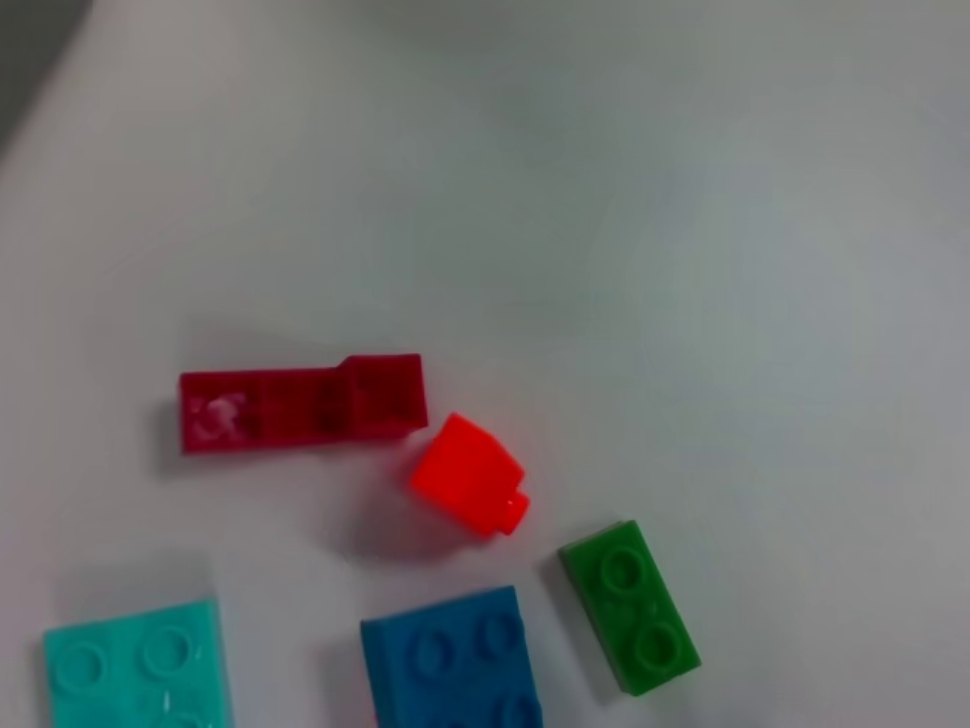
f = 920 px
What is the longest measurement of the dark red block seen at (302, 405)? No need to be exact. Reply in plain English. The estimate for the length of the dark red block seen at (302, 405) is 5 centimetres.
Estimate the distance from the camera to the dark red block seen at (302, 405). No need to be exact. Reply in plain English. The estimated depth of the dark red block seen at (302, 405) from the camera is 19 centimetres.
